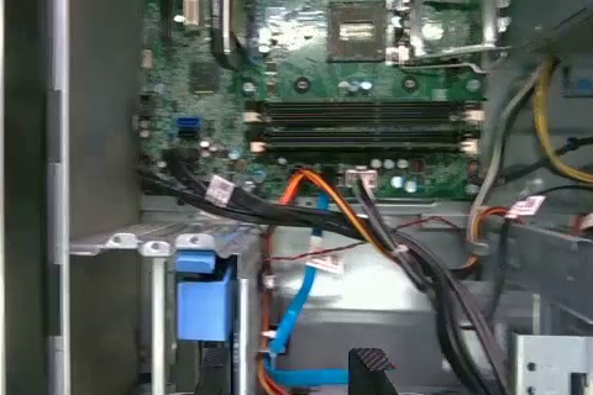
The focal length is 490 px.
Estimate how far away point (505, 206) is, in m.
0.313
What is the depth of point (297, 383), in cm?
26.5
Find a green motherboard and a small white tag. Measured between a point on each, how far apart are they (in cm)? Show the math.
Green motherboard: at (289, 61), depth ≈ 35.5 cm
Small white tag: at (220, 188), depth ≈ 28.7 cm
Difference in the image plane ≈ 10.1 cm
Depth difference = 35.5 − 28.7 = 6.8 cm
Distance = √(difference in the image plane² + depth difference²) = √(10.1² + 6.8²) = 12.2 cm
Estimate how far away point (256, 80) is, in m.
0.357
